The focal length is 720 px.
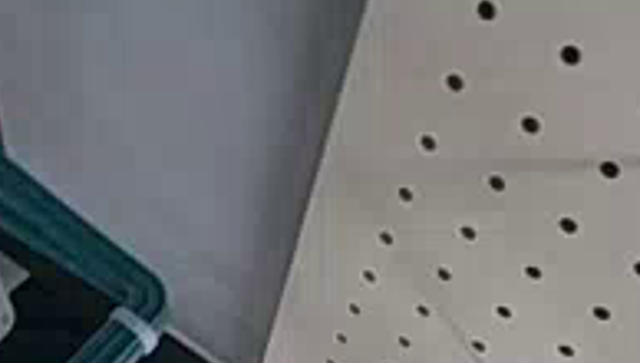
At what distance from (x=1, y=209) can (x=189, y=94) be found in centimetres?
14.3

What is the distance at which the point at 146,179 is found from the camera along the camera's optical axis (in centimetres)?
44.3

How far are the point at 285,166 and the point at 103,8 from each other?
0.12 meters

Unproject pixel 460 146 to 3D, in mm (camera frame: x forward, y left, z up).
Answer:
(258, -50, 12)

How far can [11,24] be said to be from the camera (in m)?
0.43

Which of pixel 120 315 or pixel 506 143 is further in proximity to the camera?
pixel 506 143

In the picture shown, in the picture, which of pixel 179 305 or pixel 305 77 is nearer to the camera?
pixel 305 77

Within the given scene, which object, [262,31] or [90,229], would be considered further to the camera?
[262,31]

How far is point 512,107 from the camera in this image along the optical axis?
0.781 ft

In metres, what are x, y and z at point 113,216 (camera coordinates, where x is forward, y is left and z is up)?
(0.495, 0.143, -0.025)

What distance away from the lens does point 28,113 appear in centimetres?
48.2

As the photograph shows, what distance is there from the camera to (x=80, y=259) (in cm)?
23.1

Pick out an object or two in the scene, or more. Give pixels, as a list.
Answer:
- crate (4,226)

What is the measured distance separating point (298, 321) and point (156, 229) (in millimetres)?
136

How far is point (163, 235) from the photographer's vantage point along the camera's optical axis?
47.2 centimetres

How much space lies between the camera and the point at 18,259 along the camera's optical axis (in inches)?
22.54

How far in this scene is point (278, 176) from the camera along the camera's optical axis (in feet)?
1.21
